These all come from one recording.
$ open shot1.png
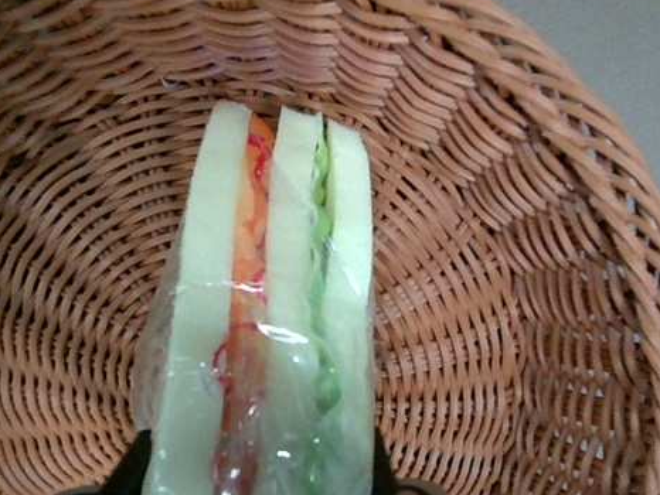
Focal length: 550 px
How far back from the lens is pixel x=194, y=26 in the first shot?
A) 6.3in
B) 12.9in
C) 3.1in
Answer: A)
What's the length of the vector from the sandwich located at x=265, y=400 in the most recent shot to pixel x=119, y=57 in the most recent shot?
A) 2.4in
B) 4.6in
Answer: B)
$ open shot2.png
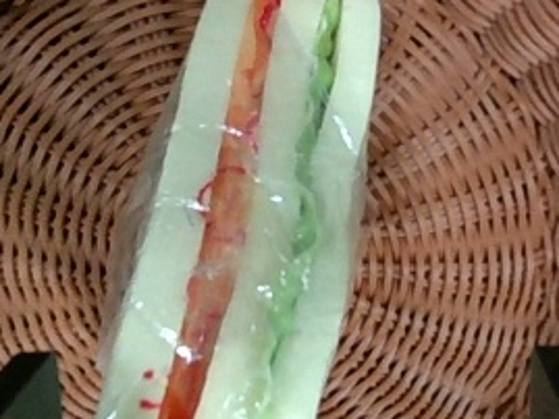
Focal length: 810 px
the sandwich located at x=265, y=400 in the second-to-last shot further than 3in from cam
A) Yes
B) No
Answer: A)
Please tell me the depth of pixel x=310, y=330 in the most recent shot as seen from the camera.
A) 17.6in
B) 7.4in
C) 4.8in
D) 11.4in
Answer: B)
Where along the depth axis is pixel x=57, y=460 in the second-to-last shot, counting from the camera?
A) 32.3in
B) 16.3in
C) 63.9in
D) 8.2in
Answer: D)
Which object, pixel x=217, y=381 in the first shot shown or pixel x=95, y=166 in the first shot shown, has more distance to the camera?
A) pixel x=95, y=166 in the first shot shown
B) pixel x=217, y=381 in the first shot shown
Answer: A)
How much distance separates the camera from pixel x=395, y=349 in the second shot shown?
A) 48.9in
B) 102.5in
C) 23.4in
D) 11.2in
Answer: D)
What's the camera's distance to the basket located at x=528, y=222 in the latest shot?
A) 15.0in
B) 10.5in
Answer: B)
